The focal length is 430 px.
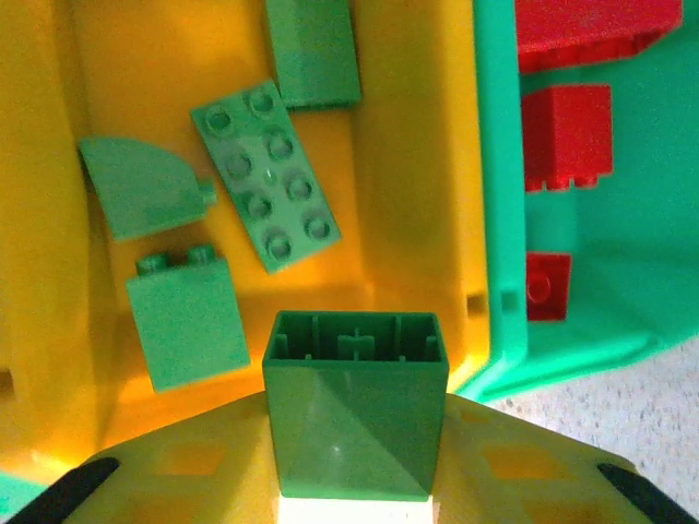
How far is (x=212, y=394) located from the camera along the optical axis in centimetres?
15.2

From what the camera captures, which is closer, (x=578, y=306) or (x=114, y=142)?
(x=114, y=142)

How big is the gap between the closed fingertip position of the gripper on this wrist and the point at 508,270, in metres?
0.059

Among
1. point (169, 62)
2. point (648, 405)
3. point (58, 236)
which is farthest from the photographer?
point (648, 405)

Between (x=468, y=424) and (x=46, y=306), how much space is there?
0.098m

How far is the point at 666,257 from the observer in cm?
18.2

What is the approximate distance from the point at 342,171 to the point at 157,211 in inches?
3.07

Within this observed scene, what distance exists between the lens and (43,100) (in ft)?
0.360

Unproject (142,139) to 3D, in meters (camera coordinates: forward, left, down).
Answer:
(0.155, 0.076, -0.045)

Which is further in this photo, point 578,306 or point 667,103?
point 578,306

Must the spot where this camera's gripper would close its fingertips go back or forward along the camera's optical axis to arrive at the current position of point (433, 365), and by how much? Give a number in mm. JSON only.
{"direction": "back", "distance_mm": 20}

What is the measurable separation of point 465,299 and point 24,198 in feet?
0.363

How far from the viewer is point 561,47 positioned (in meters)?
0.175

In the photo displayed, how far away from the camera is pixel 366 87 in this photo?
0.525ft

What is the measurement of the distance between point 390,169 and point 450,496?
108mm

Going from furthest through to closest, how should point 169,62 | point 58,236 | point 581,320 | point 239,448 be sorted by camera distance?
point 581,320
point 169,62
point 58,236
point 239,448

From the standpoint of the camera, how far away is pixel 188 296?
0.136 metres

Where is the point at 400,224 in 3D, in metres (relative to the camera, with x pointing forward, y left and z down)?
(0.148, -0.018, -0.013)

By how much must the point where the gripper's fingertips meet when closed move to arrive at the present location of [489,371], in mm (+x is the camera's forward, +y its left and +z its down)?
(35, -41, -1)

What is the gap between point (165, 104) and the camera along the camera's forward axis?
0.156 m

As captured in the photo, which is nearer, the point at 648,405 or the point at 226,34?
the point at 226,34

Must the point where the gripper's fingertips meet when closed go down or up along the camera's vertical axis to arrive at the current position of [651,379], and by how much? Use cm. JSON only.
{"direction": "down", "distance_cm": 3.7}

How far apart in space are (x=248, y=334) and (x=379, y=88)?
0.352 ft

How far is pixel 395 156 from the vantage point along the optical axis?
0.145 meters

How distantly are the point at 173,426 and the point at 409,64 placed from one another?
114 mm

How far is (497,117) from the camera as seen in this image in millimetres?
114

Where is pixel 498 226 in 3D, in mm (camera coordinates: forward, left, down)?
(116, -41, -10)
